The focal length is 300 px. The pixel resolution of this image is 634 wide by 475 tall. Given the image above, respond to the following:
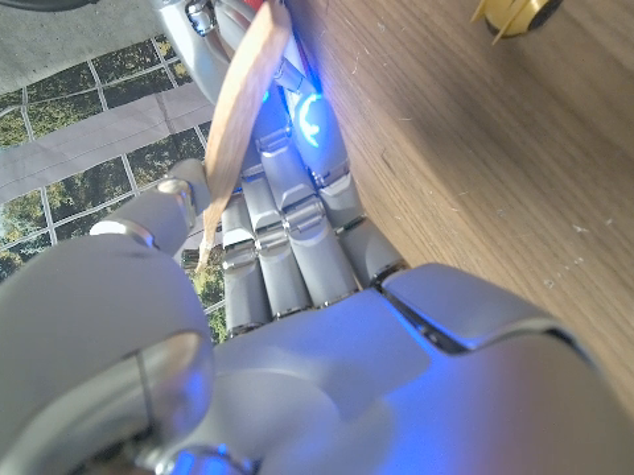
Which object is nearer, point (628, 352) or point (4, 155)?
point (628, 352)

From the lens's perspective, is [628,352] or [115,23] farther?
[115,23]

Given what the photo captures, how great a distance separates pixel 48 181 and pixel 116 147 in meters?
0.175

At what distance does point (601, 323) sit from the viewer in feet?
0.568

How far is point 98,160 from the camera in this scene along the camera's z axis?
68.9 cm

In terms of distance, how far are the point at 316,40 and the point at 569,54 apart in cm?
23.0

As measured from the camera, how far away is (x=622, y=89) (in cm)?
13.3

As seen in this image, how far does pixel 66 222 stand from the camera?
61.5 centimetres

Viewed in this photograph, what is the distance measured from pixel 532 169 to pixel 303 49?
0.874 ft

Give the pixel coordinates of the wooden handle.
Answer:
[246, 91]

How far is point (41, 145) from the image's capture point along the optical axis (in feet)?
2.254

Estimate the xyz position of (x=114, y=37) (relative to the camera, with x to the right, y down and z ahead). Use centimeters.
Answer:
(-60.7, -54.9, 82.9)

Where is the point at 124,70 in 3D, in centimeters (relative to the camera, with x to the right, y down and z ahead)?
(-57.4, -45.7, 82.9)

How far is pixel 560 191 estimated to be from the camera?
0.545 ft

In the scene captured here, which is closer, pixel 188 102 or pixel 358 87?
pixel 358 87

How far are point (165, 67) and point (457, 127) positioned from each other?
930mm

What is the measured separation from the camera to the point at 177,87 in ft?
2.665

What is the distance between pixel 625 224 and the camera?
0.489ft
